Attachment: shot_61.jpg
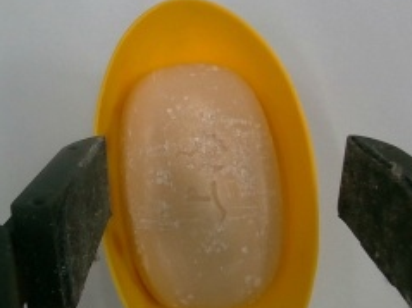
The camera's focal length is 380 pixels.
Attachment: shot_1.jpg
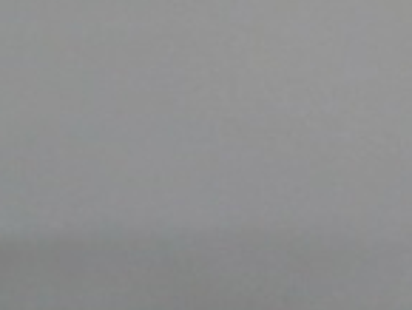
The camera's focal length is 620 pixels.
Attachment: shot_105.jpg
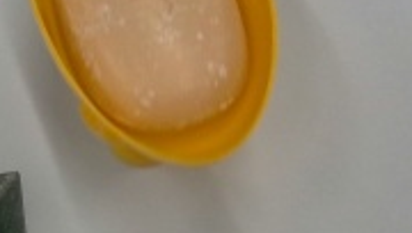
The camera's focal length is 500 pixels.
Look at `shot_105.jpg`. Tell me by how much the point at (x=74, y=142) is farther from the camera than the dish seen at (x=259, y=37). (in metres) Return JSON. {"value_m": 0.026}
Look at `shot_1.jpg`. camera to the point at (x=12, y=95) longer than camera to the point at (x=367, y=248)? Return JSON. {"value": true}
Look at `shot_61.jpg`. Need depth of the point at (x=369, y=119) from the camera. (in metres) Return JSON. {"value_m": 0.187}
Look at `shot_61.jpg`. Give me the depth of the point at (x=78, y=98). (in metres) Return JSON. {"value_m": 0.174}
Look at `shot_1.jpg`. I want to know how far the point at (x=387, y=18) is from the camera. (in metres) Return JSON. {"value_m": 0.269}
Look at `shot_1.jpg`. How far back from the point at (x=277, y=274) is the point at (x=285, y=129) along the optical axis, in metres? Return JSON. {"value_m": 0.043}
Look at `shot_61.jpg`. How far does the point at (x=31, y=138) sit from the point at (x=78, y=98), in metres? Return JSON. {"value_m": 0.028}
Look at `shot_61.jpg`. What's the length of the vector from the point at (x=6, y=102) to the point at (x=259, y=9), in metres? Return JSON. {"value_m": 0.132}
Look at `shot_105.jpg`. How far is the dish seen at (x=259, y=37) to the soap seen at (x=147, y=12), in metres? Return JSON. {"value_m": 0.036}
